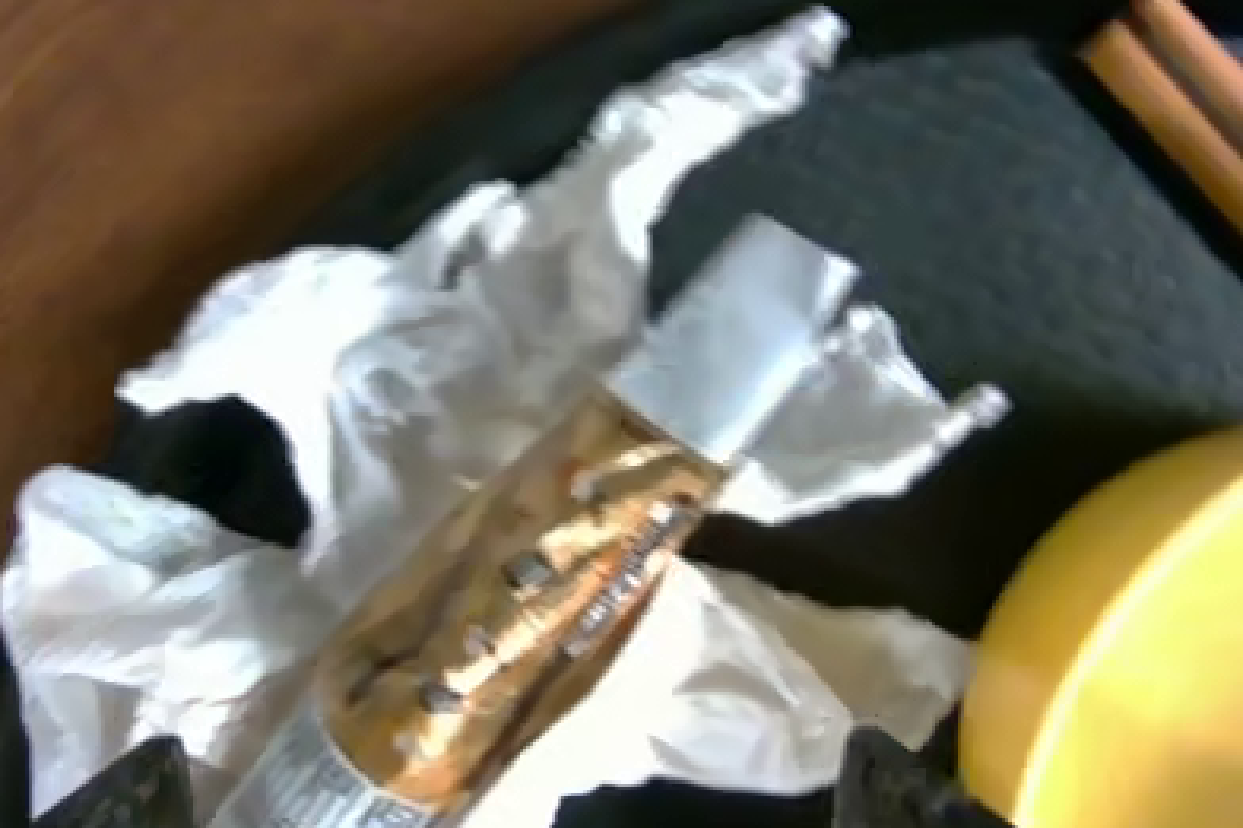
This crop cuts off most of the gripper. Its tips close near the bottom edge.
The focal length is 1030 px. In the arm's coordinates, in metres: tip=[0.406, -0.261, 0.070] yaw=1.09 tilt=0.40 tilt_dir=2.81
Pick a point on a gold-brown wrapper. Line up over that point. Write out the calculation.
Gold-brown wrapper: pixel (521, 540)
Where the gripper would land: (531, 701)
Error right in the image ≈ -0.001 m
Error up in the image ≈ 0.020 m
Image right, in the arm's axes = (cos(yaw), sin(yaw)) = (cos(1.09), sin(1.09)) = (0.462, 0.887)
Image up, in the arm's axes = (-sin(yaw), cos(yaw)) = (-0.887, 0.462)
Move = error right × image right + error up × image up = -0.001 × (0.462, 0.887) + 0.020 × (-0.887, 0.462) = (-0.018, 0.008) m
Goal = tip + move = (0.406, -0.261) + (-0.018, 0.008) = (0.388, -0.253) m
Distance to move = √((-0.018)² + 0.008²) = 0.01970 m
Lined up already (within 0.02 m)? 0.01970 < 0.02, so yes
